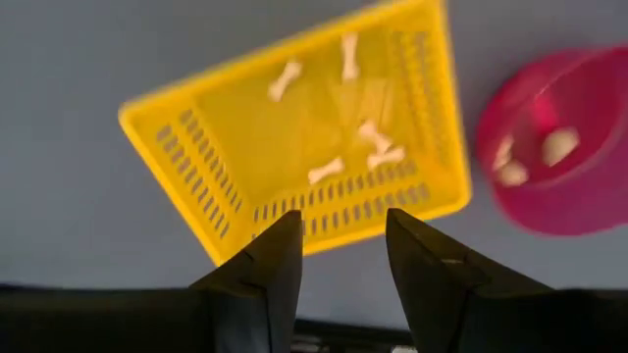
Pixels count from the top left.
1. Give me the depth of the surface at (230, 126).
Around 20.8 centimeters
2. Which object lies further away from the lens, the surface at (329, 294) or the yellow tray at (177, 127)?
The surface at (329, 294)
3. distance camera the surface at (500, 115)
Around 18.7 centimeters
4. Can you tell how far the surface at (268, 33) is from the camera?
Around 18.4 centimeters
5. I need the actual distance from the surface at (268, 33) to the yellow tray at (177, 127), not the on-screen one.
Around 7.5 centimeters
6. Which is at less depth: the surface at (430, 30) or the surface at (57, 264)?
The surface at (430, 30)
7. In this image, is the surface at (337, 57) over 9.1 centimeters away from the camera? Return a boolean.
True
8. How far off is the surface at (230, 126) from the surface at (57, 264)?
Around 19.5 centimeters
